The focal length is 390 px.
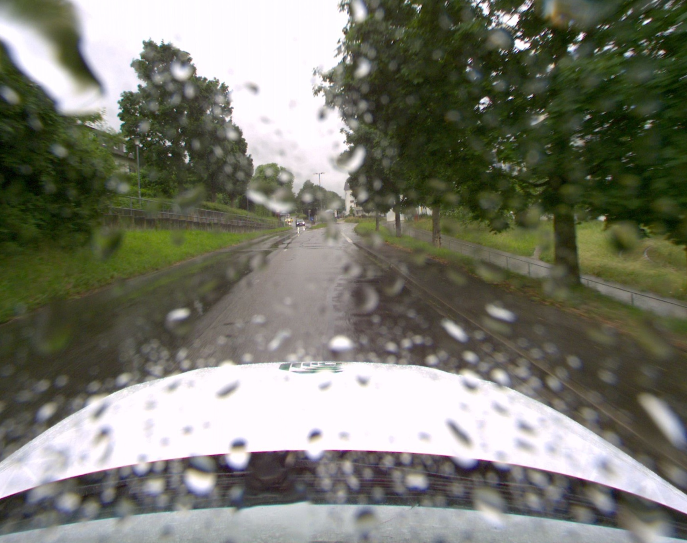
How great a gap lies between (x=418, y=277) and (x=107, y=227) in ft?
39.4

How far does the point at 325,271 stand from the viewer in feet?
34.4

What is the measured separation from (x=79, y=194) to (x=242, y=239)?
15.6 metres

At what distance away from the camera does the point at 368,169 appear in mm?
24666

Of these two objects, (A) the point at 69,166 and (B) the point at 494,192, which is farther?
(B) the point at 494,192

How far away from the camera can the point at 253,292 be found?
25.4ft

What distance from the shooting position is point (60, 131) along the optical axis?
276 inches

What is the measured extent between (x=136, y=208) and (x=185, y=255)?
7849mm

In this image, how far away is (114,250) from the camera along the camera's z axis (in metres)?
11.5

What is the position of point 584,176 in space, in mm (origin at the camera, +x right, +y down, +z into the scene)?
(4519, -1829, 7633)

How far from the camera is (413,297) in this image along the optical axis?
24.5ft

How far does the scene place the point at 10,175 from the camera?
7.60 m

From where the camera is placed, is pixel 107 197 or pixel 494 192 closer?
pixel 107 197

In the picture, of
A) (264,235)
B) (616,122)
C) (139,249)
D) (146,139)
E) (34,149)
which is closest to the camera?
(616,122)

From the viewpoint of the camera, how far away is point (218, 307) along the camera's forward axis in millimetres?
6468

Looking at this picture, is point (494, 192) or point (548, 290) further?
point (494, 192)

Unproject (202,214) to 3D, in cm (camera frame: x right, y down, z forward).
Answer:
(-1117, -443, 2907)

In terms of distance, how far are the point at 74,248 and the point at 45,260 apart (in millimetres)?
1711

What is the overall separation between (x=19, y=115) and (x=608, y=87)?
9.63 metres

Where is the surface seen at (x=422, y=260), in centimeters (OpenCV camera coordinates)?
(222, -37, 1156)

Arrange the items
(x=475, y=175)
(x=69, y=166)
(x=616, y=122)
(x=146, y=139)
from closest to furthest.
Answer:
(x=616, y=122)
(x=69, y=166)
(x=475, y=175)
(x=146, y=139)

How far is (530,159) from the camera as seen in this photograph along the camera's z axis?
5.74 meters

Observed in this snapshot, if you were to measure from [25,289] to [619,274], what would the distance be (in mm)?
24937
